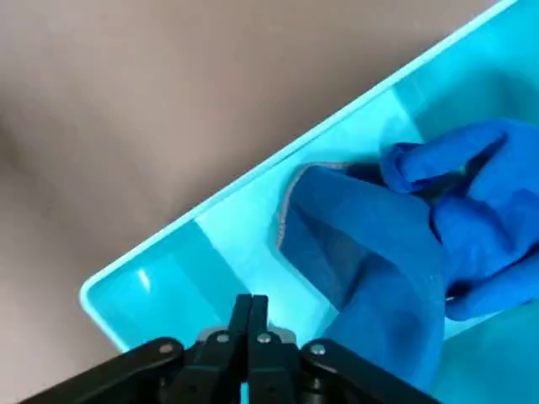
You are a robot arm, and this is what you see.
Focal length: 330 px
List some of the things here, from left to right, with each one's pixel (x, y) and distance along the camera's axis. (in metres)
1. turquoise plastic bin: [186, 279]; 0.280 m
2. blue cloth: [450, 228]; 0.227 m

